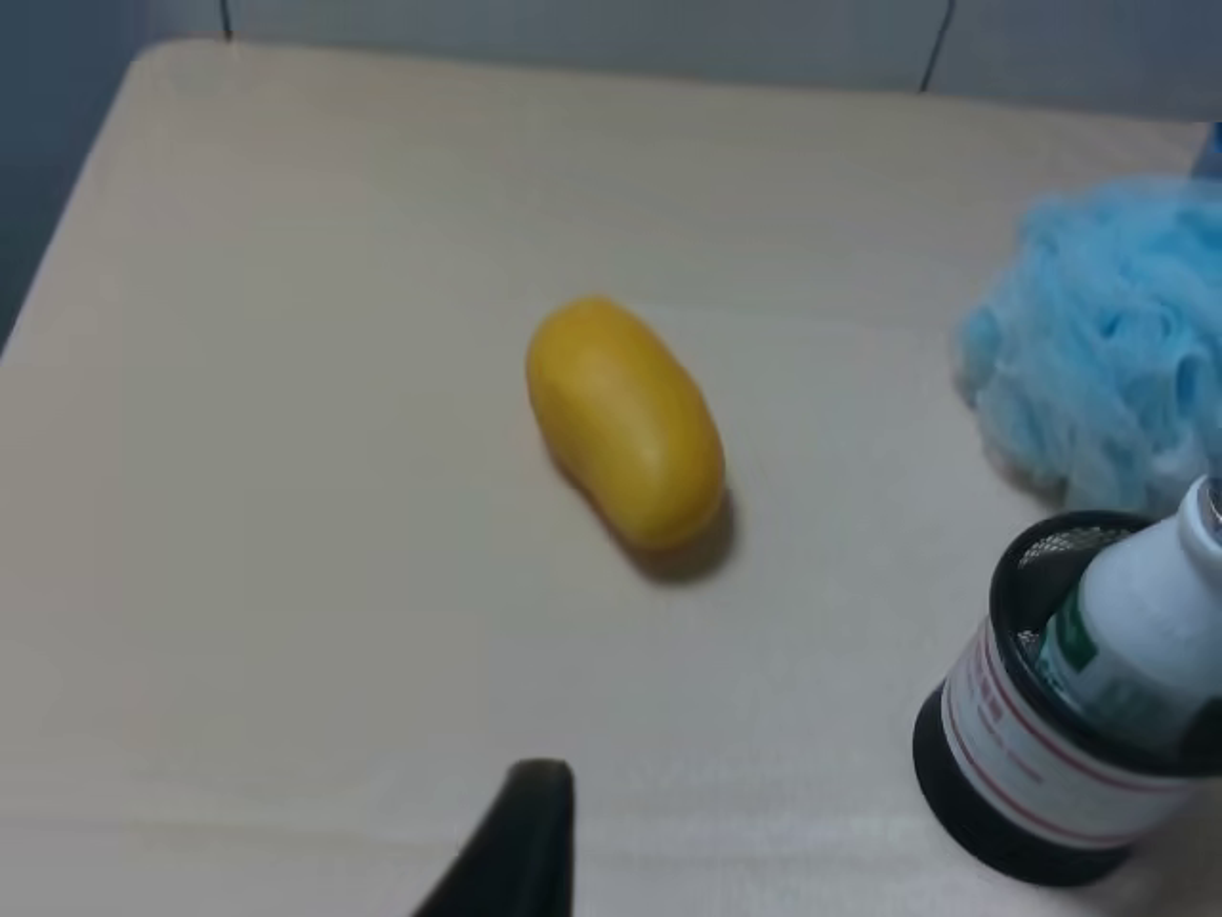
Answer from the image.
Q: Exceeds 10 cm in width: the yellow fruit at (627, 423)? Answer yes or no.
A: no
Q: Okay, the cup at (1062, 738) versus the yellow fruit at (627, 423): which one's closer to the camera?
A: the cup
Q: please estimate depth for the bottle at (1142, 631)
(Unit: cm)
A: 31.7 cm
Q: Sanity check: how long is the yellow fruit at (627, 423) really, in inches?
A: 4.1 in
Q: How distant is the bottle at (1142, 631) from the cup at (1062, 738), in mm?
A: 37 mm
